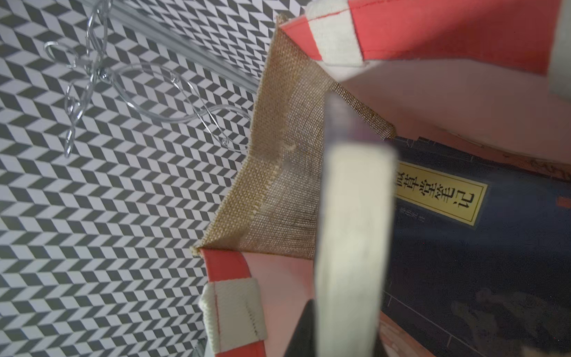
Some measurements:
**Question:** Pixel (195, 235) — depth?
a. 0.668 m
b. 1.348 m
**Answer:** a

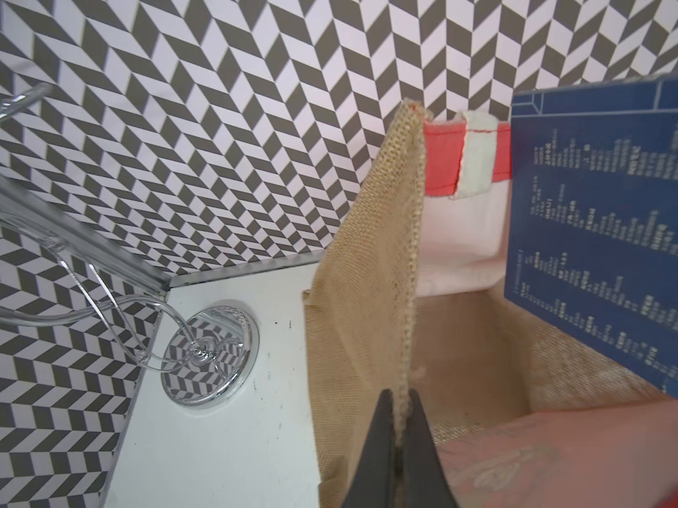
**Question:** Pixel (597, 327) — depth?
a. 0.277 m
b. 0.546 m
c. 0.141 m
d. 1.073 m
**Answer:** c

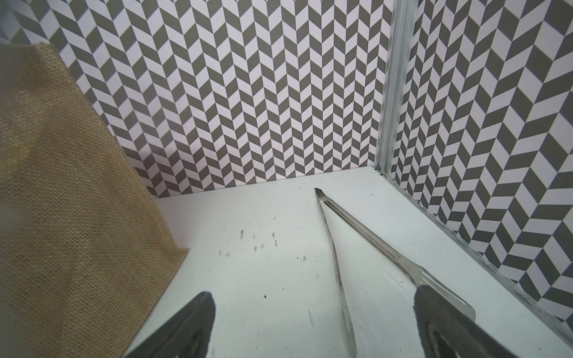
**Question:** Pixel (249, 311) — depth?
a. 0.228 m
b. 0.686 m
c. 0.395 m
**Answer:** a

